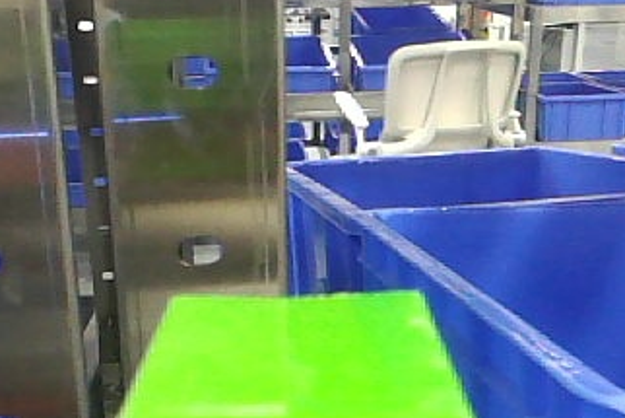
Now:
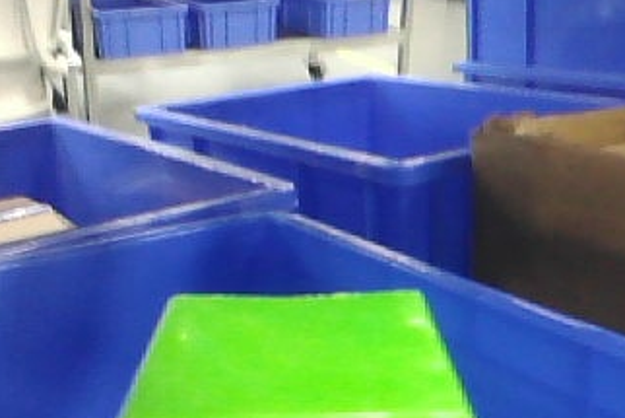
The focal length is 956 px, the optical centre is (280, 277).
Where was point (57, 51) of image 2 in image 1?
[505, 127]
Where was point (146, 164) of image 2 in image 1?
out of view
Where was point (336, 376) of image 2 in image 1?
moved
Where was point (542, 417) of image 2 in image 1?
out of view
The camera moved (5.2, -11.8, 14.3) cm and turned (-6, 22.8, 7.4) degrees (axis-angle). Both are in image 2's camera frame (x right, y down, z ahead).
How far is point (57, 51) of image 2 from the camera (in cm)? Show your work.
Match in image 1: (505, 127)
Lens distortion: small
Corrected for the turn = (505, 127) rotated by (6, -22.8, -7.4) degrees = (92, 20)
Parallax in x = 92 - 57 = 35 px
Pixels from centre = 92 - 280 = -188 px
Depth = (focal length × move right - pixels from centre × move ahead) / parallax = (956 × 5.2 - (-188) × 14.3) / 35 = (4971.2 - (-2688.4)) / 35 = 7659.6 / 35 = 218.8 cm
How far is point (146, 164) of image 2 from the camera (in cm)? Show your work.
Match in image 1: out of view, so can't triangulate
Depth by eye ≈ 80.3 cm
